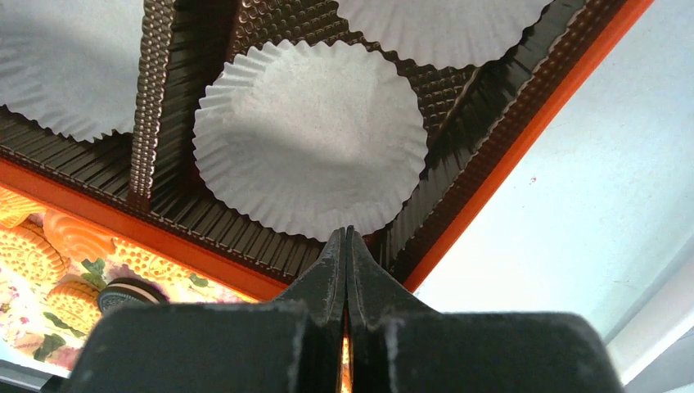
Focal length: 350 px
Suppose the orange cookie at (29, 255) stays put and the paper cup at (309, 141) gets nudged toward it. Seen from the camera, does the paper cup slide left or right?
left
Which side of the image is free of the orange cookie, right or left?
right
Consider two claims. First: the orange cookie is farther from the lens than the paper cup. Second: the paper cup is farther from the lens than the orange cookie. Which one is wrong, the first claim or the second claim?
the second claim
